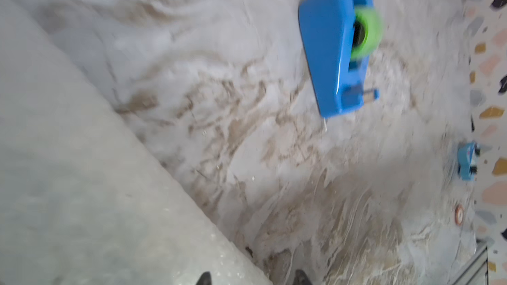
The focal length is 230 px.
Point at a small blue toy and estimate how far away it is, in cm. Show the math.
Pixel: (471, 151)
Edges: (468, 143), (468, 180)
Apparent size = 180 - 143 = 37 px
True size ≈ 7.2 cm
Distance = focal length × true size / apparent size = 230 × 7.2 / 37 = 44.8 cm
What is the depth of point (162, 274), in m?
0.120
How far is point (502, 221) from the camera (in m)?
0.548
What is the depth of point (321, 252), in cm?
25.8
